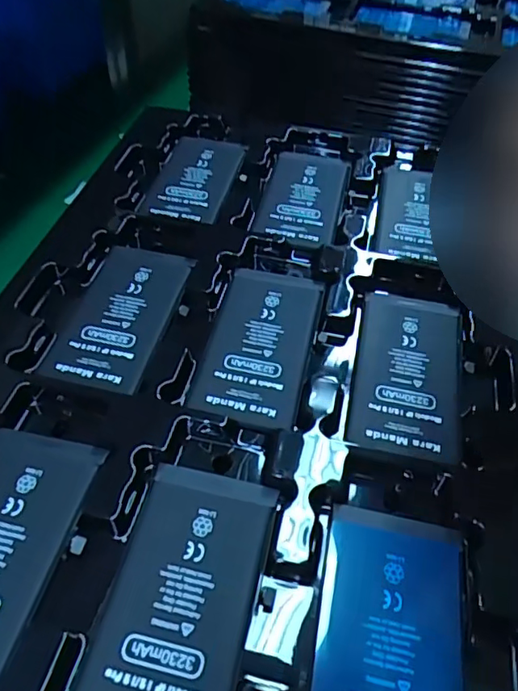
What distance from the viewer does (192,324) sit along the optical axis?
242 millimetres

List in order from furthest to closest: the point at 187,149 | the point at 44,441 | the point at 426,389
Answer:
the point at 187,149, the point at 426,389, the point at 44,441

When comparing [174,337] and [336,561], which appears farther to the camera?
[174,337]

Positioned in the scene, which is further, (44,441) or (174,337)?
(174,337)

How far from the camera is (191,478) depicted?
0.193 meters

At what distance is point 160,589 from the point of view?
0.552 feet

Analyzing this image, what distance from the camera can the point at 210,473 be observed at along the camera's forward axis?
0.195 metres

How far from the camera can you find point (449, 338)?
0.790 feet

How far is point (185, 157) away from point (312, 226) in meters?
0.097

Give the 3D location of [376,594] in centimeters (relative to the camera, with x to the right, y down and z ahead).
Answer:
(3.6, 7.7, 17.0)

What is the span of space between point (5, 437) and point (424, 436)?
0.156 meters

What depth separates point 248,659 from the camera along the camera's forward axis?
15.9 centimetres

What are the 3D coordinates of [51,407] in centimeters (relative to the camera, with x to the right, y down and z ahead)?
(-7.9, 2.3, 20.9)

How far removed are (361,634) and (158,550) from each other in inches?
2.62

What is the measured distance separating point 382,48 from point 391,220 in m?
0.169

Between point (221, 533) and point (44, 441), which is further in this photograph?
point (44, 441)

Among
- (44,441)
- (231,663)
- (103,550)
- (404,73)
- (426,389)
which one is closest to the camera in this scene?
(231,663)

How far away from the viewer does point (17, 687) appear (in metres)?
0.145

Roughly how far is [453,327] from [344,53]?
248 mm

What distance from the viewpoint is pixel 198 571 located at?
172mm

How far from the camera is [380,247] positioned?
0.283 metres

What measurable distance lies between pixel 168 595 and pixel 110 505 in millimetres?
34

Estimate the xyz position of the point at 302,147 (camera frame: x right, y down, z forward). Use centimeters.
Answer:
(2.7, -12.4, 34.4)
